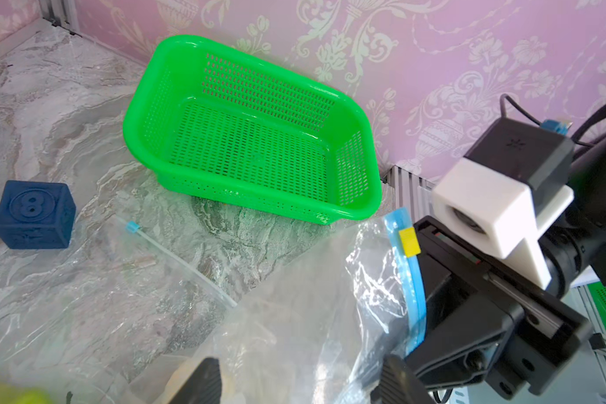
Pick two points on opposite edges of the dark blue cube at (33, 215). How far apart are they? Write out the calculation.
Real span ≈ 7.1 cm
Opposite edges: (32, 248), (36, 182)
Span in pixels = √((36 - 32)² + (248 - 182)²) = 66 px
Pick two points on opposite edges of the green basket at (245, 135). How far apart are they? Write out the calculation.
Real span ≈ 37.7 cm
Opposite edges: (135, 94), (380, 187)
Span in pixels = √((380 - 135)² + (187 - 94)²) = 262 px
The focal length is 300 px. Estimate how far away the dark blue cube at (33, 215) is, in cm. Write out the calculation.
Distance = focal length · real span / span in pixels = 300 · 7.1 / 66 = 32.3 cm
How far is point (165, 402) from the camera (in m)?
0.306
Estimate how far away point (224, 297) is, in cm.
39.7
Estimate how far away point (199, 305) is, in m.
0.381
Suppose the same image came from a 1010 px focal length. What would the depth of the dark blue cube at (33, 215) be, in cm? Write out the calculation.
Distance = focal length · real span / span in pixels = 1010 · 7.1 / 66 = 108.7 cm
